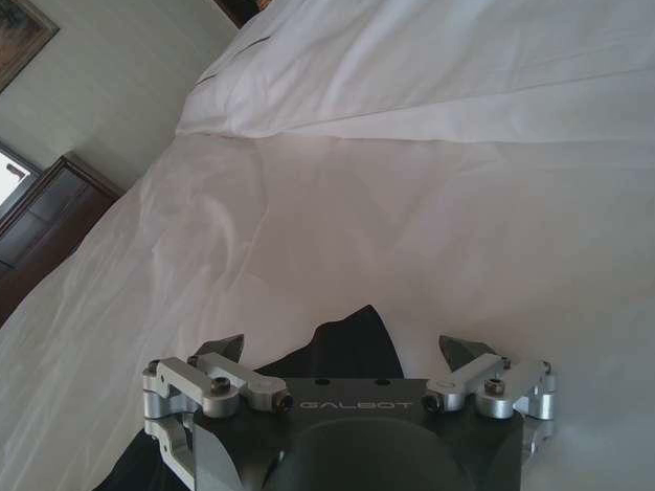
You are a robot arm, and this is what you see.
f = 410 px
Of the pair pixel (437,125) and pixel (198,135), the one farther out is pixel (198,135).
Of the pair pixel (230,144) and the black sleeve at (354,332), the one farther out is pixel (230,144).
Of the pair pixel (534,209) and pixel (540,369), the one farther out is pixel (534,209).
Of the pair pixel (292,173) and pixel (513,132), the one farther out is pixel (292,173).
